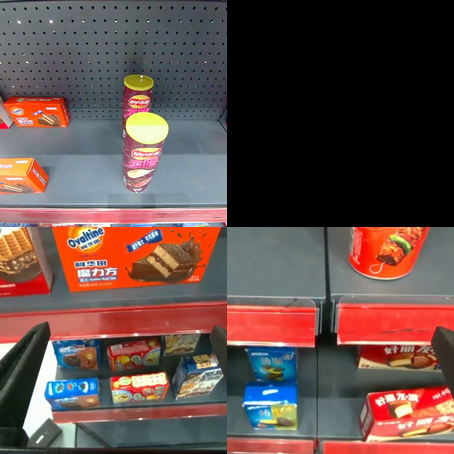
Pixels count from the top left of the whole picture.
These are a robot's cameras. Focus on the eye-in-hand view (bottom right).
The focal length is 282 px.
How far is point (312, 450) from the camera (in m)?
0.562
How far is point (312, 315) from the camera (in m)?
0.253
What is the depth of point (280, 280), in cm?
26.9
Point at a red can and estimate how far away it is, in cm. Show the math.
Location: (390, 231)
Endpoints: (352, 230), (426, 234)
Apparent size = sqrt((426 - 352)^2 + (234 - 230)^2) = 74 px
True size: about 6.2 cm
Depth = focal length * true size / apparent size = 282 * 6.2 / 74 = 23.6 cm
